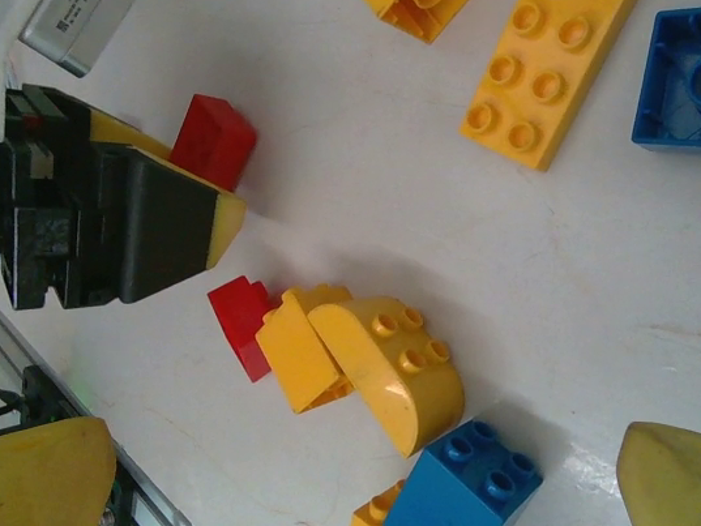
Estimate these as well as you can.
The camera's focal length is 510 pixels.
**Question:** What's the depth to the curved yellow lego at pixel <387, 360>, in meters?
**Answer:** 0.173m

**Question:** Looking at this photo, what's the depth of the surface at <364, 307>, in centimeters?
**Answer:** 18.9cm

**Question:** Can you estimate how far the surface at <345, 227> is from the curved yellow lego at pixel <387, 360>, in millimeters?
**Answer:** 72mm

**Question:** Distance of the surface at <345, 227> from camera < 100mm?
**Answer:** no

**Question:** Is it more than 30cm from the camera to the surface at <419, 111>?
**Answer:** no

